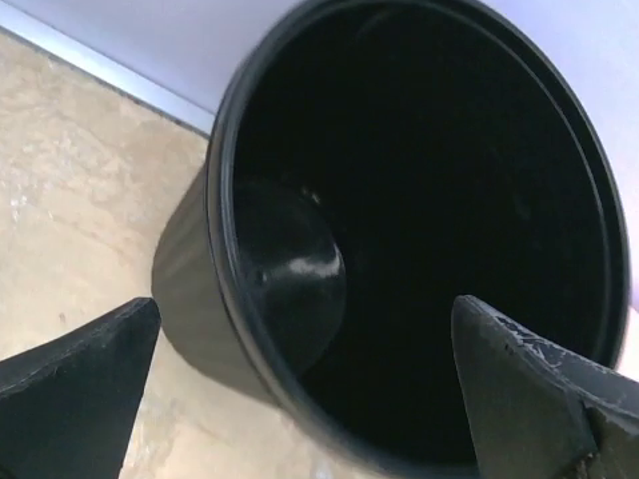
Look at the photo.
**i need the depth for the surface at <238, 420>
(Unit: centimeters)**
43.9 cm

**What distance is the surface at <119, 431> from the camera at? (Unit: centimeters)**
12.1 cm

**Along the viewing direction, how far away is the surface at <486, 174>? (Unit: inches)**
13.2 in

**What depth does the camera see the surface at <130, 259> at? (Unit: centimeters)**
42.3 cm

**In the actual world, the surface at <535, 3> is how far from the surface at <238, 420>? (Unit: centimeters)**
37.7 cm

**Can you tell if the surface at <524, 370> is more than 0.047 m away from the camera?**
yes

